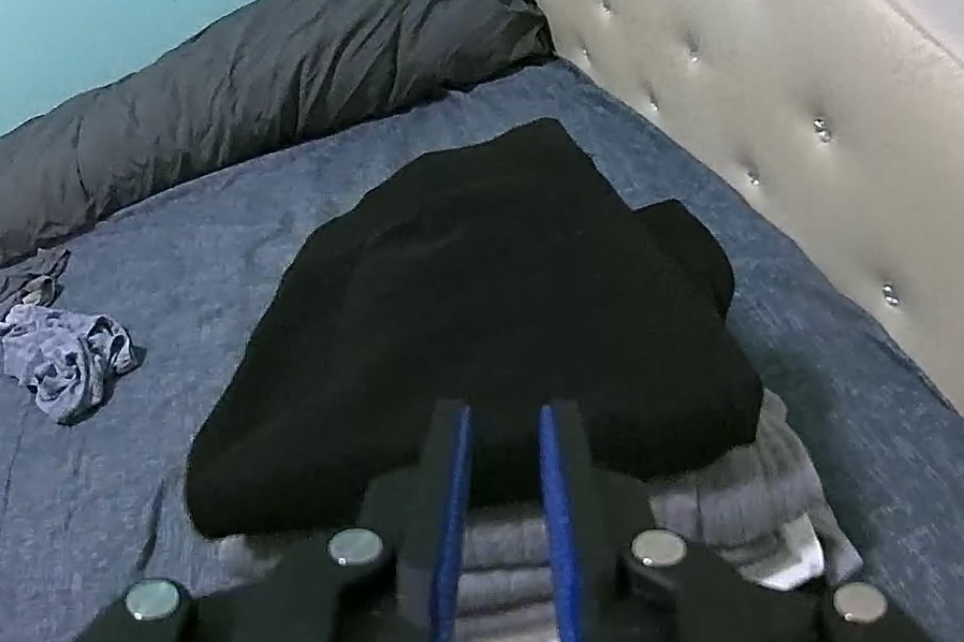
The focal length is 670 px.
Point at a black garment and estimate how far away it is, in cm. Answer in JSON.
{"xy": [495, 275], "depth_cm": 28.6}
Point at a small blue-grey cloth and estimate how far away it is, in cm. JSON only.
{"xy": [66, 358], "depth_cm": 63.3}
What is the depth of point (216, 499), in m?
0.232
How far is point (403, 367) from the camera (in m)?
0.254
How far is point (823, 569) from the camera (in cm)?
28.6
